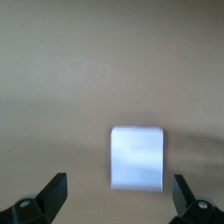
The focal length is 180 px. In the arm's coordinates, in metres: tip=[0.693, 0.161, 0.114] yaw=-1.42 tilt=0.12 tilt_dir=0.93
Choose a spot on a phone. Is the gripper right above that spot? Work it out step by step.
Phone: pixel (136, 159)
Going straight down, the gripper lands at: (131, 151)
Offset right in the picture ≈ 0.007 m
Offset up in the picture ≈ -0.011 m
Picture right, in the arm's axes = (cos(yaw), sin(yaw)) = (cos(-1.42), sin(-1.42)) = (0.150, -0.989)
Picture up, in the arm's axes = (-sin(yaw), cos(yaw)) = (0.989, 0.150)
Move = offset right × picture right + offset up × picture up = 0.007 × (0.150, -0.989) + (-0.011) × (0.989, 0.150) = (-0.010, -0.009) m
Target = tip + move = (0.693, 0.161) + (-0.010, -0.009) = (0.683, 0.152) m
Distance to move = √((-0.010)² + (-0.009)²) = 0.013 m
Lined up (within 0.02 m)? 0.013 < 0.02, so yes
